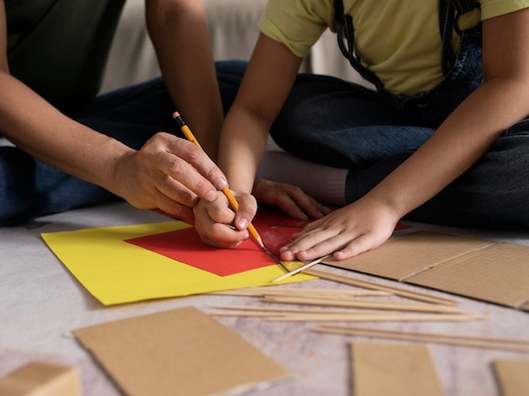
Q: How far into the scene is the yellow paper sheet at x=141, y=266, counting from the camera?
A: The range from the camera to the yellow paper sheet at x=141, y=266 is 1.021 m.
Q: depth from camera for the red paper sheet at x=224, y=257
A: Relative to the camera, the red paper sheet at x=224, y=257 sits at a depth of 1.039 m.
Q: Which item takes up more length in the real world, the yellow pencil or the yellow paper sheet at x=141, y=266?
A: Out of the yellow pencil and the yellow paper sheet at x=141, y=266, the one that is bigger in person is the yellow paper sheet.
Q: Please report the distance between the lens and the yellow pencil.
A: The camera is separated from the yellow pencil by 1.048 m.
